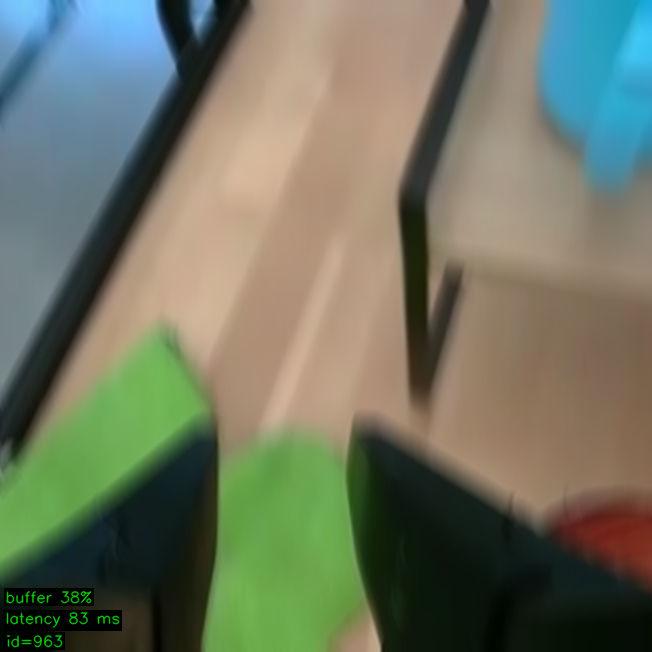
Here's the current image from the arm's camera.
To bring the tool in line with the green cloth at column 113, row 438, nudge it left.
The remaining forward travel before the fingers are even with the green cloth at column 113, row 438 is 26 centimeters.
